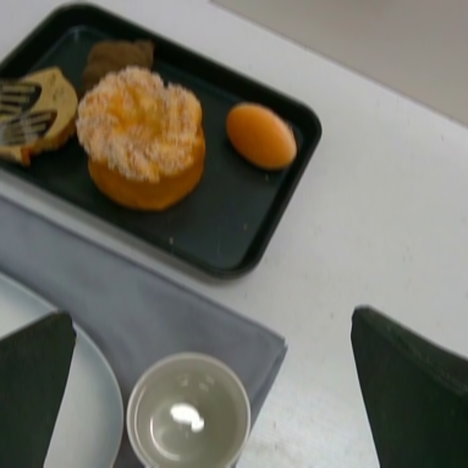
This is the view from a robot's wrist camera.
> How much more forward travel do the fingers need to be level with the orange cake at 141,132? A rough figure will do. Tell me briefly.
29 cm along the approach axis.
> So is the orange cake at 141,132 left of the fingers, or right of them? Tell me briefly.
Going by the photo, left.
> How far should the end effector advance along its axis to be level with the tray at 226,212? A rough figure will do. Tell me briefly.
The tray at 226,212: 28 cm.
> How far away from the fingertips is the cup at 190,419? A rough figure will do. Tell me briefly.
23 cm, roughly.
